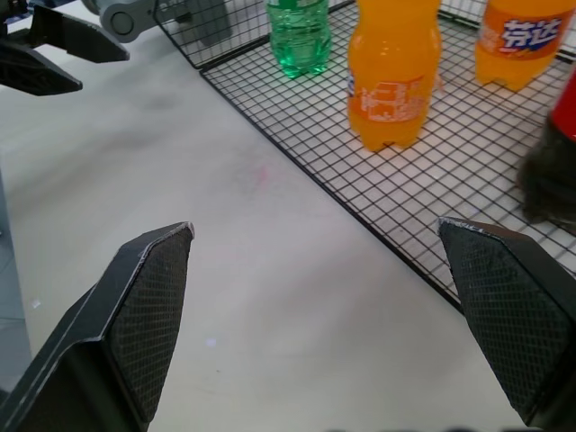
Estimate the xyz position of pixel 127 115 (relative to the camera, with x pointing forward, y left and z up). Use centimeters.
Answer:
(37.0, 16.3, 10.4)

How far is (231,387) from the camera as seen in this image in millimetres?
191

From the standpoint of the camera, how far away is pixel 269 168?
294 mm

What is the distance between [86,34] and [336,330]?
0.950 feet

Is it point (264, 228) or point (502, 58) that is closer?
point (264, 228)

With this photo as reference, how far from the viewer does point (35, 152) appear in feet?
1.15

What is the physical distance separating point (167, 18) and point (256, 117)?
0.18 meters

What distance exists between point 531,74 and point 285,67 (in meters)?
0.23

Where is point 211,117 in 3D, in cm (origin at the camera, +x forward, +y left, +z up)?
(34.9, 7.1, 9.5)

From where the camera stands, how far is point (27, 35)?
0.27 m

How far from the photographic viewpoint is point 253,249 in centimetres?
24.5

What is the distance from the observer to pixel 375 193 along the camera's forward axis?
0.867 feet

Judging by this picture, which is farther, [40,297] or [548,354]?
[40,297]

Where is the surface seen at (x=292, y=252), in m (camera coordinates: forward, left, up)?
(0.239, -0.007, -0.026)

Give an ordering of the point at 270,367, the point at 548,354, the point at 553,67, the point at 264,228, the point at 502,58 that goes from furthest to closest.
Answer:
the point at 553,67, the point at 502,58, the point at 264,228, the point at 270,367, the point at 548,354

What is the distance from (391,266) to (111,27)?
1.232 ft

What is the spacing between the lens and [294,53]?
35.6 cm

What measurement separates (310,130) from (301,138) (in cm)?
1.2

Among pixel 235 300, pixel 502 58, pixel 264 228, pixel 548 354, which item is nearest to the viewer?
pixel 548 354

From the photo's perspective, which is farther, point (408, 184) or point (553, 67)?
point (553, 67)

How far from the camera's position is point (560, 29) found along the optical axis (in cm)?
26.7

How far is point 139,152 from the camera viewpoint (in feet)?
1.08

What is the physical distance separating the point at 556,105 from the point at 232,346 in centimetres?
23.0
